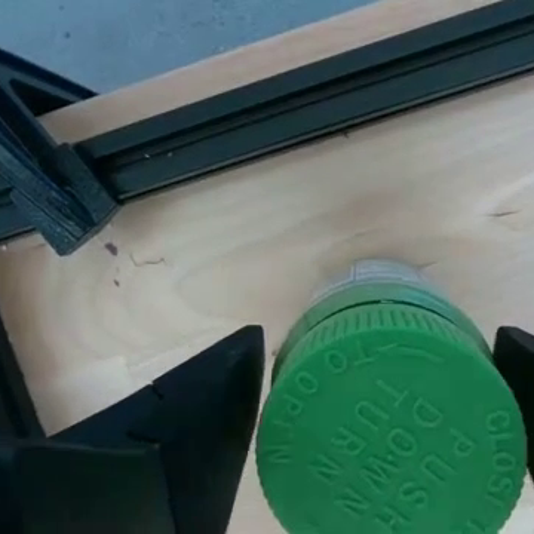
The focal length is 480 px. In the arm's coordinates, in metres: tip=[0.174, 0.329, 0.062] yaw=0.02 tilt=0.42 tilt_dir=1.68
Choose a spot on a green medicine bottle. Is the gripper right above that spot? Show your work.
Green medicine bottle: at (392, 444)
Where the gripper would land: (379, 354)
Offset right in the image ≈ 0.001 m
Offset up in the image ≈ -0.010 m
Image right, in the arm's axes = (cos(yaw), sin(yaw)) = (cos(0.02), sin(0.02)) = (1.000, 0.020)
Image up, in the arm's axes = (-sin(yaw), cos(yaw)) = (-0.020, 1.000)
Move = offset right · image right + offset up · image up = 0.001 · (1.000, 0.020) + (-0.010) · (-0.020, 1.000) = (0.001, -0.010) m
Target = tip + move = (0.174, 0.329) + (0.001, -0.010) = (0.175, 0.319) m
Distance to move = √(0.001² + (-0.010)²) = 0.010 m
Lined up (within 0.02 m)? 0.010 < 0.02, so yes
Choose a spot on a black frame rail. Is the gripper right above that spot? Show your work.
Black frame rail: at (513, 36)
Where the gripper would land: (379, 354)
Offset right in the image ≈ 0.046 m
Offset up in the image ≈ 0.095 m
Image right, in the arm's axes = (cos(yaw), sin(yaw)) = (cos(0.02), sin(0.02)) = (1.000, 0.020)
Image up, in the arm's axes = (-sin(yaw), cos(yaw)) = (-0.020, 1.000)
Move = offset right · image right + offset up · image up = 0.046 · (1.000, 0.020) + 0.095 · (-0.020, 1.000) = (0.044, 0.096) m
Target = tip + move = (0.174, 0.329) + (0.044, 0.096) = (0.218, 0.425) m
Distance to move = √(0.044² + 0.096²) = 0.106 m
Lined up (within 0.02 m)? 0.106 ≥ 0.02, so no
